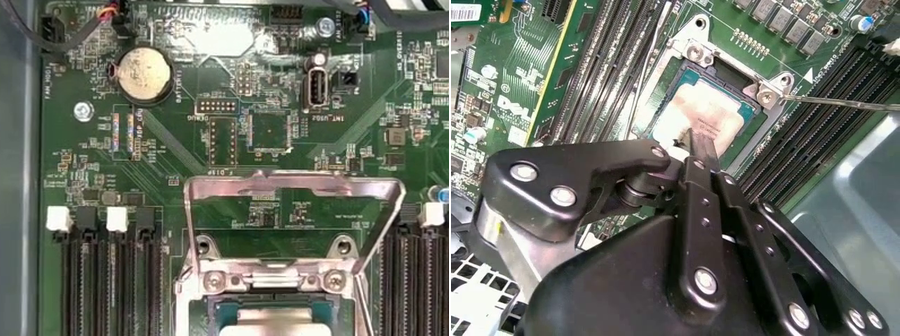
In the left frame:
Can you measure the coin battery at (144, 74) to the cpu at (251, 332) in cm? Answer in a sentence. Measured in 3D, the distance from the coin battery at (144, 74) to the cpu at (251, 332) is 11 centimetres.
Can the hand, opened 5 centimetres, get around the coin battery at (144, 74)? Yep.
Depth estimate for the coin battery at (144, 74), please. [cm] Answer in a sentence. Along the camera's viewing axis, the coin battery at (144, 74) is 17 centimetres out.
